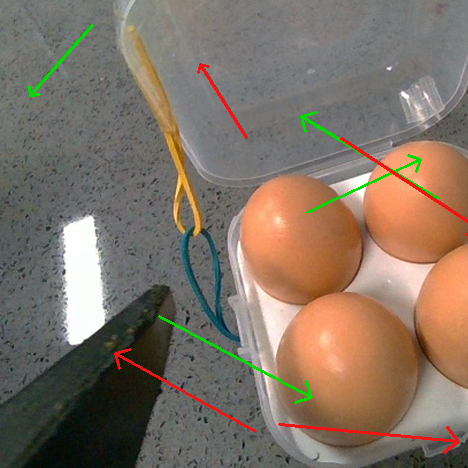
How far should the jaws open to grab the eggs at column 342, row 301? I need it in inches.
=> Best guess: 1.5 inches.
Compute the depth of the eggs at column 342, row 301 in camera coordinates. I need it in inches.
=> Estimated at 4.9 inches.
